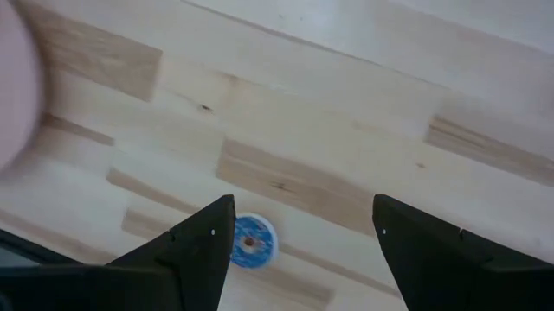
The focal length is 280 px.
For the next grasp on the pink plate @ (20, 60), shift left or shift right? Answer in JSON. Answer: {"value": "left"}
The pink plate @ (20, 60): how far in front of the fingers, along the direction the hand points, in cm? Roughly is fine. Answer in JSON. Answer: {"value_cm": 17}
